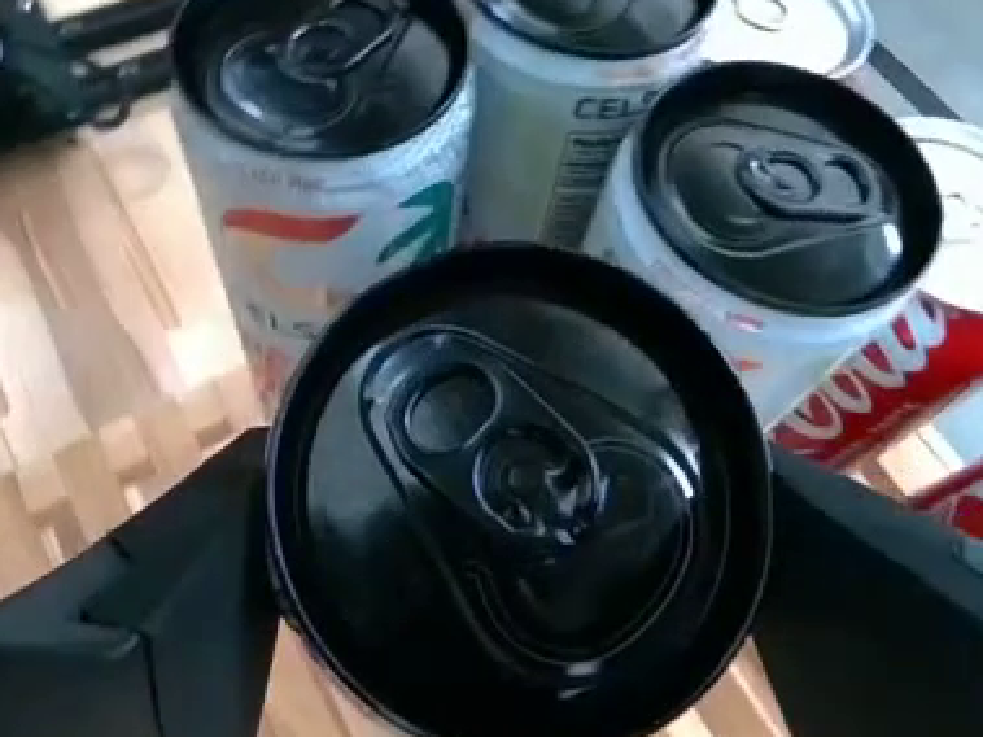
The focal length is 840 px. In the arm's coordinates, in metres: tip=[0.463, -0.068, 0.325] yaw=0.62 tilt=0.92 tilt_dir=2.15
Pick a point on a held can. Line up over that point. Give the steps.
Held can: at (514, 533)
Spot straight below the gripper: (528, 461)
Offset right in the picture: about -0.004 m
Offset up in the picture: about -0.016 m
Picture right, in the arm's axes = (cos(yaw), sin(yaw)) = (cos(0.62), sin(0.62)) = (0.814, 0.581)
Picture up, in the arm's axes = (-sin(yaw), cos(yaw)) = (-0.581, 0.814)
Move = offset right * picture right + offset up * picture up = -0.004 * (0.814, 0.581) + (-0.016) * (-0.581, 0.814) = (0.006, -0.015) m
Goal = tip + move = (0.463, -0.068) + (0.006, -0.015) = (0.469, -0.083) m
Length of the move = sqrt(0.006^2 + (-0.015)^2) = 0.016 m
Already lined up (within 0.02 m)? 0.016 < 0.02, so yes
